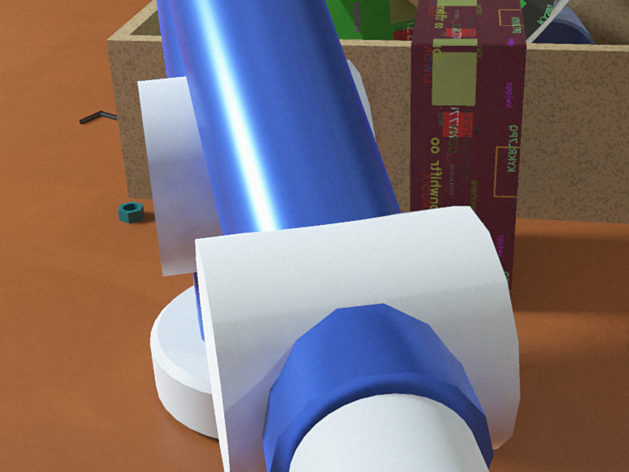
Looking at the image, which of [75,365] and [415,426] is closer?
[415,426]

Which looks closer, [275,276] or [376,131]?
[275,276]

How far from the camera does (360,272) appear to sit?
13.49 inches

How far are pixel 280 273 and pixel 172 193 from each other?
114 mm

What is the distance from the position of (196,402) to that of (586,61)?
329mm

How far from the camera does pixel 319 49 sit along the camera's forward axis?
0.42 metres

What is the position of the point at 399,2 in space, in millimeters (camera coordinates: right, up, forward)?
(69, 189, 819)

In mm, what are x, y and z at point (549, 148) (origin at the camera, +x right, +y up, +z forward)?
(154, 58, 666)

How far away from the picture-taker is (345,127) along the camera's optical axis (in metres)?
0.40

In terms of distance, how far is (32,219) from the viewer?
722 millimetres

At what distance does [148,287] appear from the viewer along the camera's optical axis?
63.3 cm

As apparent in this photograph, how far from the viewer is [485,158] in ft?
1.80

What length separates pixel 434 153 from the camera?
1.809ft

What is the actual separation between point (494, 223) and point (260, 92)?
210mm

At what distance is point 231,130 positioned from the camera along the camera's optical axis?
40.4 cm

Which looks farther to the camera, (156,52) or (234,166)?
(156,52)

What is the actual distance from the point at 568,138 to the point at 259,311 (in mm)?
387
